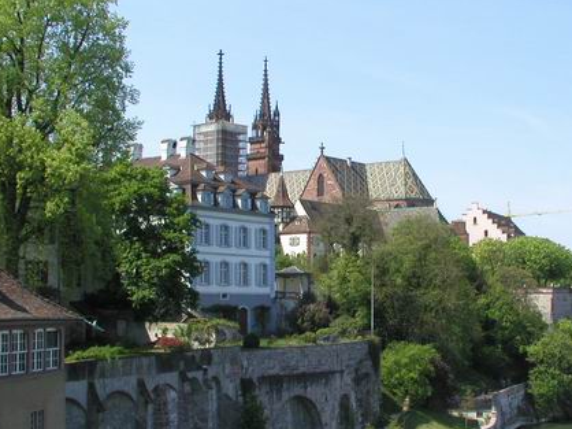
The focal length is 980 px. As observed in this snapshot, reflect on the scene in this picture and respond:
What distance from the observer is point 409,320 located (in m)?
52.6

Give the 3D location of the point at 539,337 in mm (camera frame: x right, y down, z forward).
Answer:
(17130, 8307, 64772)

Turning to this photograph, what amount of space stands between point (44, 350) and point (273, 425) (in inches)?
691

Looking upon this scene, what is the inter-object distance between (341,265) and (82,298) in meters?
18.6

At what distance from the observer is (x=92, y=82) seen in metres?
29.9

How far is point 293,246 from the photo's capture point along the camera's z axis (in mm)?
74802

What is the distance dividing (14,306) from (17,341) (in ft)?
2.45

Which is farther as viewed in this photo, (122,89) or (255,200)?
(255,200)

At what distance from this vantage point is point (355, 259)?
52749mm

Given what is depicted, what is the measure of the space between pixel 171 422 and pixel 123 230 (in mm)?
10025

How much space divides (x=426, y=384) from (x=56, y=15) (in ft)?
90.1

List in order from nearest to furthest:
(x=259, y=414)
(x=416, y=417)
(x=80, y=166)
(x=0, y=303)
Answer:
(x=0, y=303) → (x=80, y=166) → (x=259, y=414) → (x=416, y=417)

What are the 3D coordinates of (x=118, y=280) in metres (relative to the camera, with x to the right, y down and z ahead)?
(-6.31, 2.49, 37.38)

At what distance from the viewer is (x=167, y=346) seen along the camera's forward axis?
34.0 m

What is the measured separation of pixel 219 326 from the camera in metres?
39.0

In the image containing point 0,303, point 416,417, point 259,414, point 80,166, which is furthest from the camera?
point 416,417

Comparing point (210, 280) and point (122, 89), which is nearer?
point (122, 89)

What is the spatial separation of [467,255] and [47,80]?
42059mm

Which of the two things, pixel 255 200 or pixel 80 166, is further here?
pixel 255 200

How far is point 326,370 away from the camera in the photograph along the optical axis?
40.7 metres

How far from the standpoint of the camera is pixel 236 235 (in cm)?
4874

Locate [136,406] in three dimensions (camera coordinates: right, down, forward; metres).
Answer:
(-4.30, 5.52, 28.29)

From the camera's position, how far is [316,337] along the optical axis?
4677 centimetres
